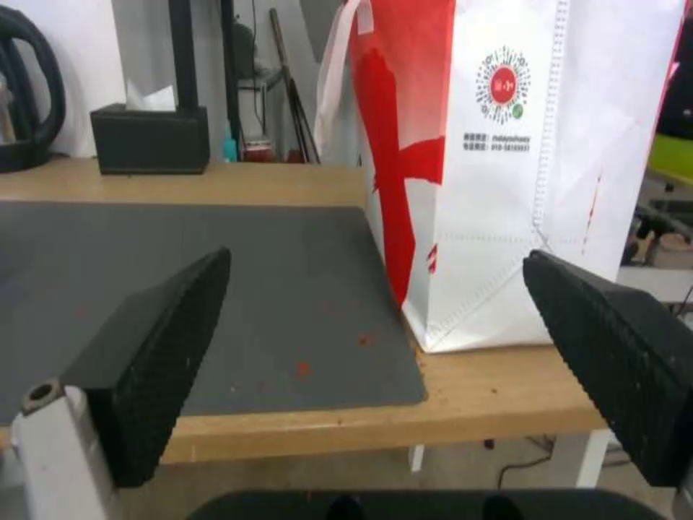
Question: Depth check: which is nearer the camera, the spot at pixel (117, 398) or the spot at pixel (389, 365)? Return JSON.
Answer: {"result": "spot at pixel (117, 398)"}

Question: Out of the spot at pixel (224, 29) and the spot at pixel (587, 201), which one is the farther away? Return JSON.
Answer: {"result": "spot at pixel (224, 29)"}

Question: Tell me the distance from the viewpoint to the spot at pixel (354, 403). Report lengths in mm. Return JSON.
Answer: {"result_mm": 290}

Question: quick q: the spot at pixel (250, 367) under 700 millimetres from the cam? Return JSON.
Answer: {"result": true}

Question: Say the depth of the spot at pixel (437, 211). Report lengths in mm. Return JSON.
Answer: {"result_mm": 303}

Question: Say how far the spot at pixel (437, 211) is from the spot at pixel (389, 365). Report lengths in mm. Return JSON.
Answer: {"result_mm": 114}

